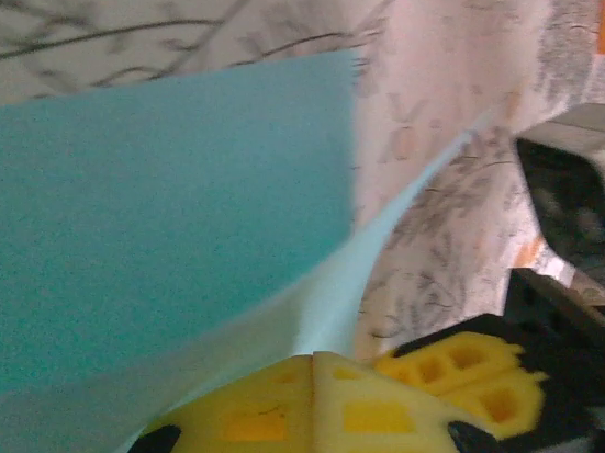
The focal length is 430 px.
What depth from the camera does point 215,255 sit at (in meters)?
0.08

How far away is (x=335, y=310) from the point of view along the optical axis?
0.373 feet

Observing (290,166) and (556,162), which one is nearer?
(290,166)

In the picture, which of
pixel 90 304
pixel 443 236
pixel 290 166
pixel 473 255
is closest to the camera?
pixel 90 304

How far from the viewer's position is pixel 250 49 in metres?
0.07

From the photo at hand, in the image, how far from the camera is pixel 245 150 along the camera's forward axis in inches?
2.92

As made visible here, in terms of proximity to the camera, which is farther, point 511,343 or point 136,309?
point 511,343

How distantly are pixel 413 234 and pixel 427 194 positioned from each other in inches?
0.54

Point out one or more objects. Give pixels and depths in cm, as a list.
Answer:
- paper (147,207): 6.3 cm

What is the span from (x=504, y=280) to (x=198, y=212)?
24.0 centimetres

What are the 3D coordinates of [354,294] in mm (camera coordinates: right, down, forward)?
(14, 19, 119)

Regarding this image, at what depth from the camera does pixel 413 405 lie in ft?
0.23

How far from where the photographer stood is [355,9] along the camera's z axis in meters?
0.09

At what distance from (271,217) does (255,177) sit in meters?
0.01

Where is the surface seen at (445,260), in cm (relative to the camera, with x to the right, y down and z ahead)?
(5.6, 1.3, 16.8)

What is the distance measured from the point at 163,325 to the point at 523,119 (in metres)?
0.19

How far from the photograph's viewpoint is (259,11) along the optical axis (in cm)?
6.8

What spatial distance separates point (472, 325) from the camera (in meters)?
0.14
